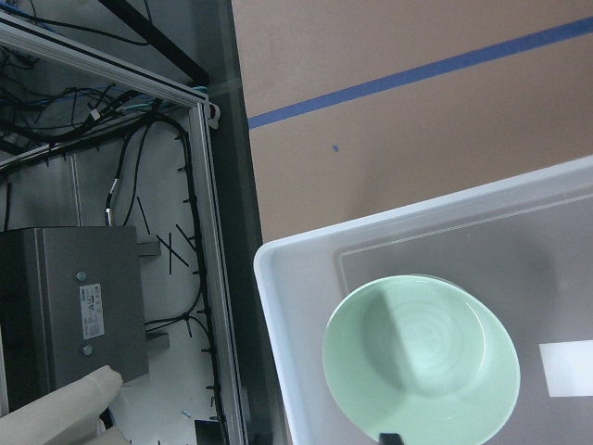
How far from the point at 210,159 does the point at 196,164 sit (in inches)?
1.74

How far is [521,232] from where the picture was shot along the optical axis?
0.948 ft

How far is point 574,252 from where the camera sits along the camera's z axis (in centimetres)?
27.6

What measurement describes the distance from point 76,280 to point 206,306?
36.8cm

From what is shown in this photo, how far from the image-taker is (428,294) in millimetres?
315

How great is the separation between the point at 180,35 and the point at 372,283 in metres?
1.444

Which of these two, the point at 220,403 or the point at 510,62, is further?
the point at 220,403

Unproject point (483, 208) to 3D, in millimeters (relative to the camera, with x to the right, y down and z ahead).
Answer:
(129, -12, 298)

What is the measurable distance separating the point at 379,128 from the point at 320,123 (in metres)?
0.050

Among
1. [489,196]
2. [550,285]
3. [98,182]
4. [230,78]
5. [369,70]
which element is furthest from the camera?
[98,182]

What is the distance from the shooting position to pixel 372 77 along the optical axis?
0.333 m

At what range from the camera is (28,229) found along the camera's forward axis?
1.007 meters

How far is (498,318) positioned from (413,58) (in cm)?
19.6

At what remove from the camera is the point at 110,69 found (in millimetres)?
1014

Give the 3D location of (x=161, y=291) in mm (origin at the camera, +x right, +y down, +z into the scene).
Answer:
(-433, 213, 1380)

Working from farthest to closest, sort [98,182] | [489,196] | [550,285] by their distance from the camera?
1. [98,182]
2. [550,285]
3. [489,196]

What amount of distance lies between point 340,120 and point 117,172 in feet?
4.184

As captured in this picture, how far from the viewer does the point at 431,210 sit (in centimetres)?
22.5

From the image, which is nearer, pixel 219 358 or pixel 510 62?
pixel 510 62

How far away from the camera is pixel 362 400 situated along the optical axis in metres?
0.307

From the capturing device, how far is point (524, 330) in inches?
11.38

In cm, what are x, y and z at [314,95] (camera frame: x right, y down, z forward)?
(1.4, -10.7, 35.5)
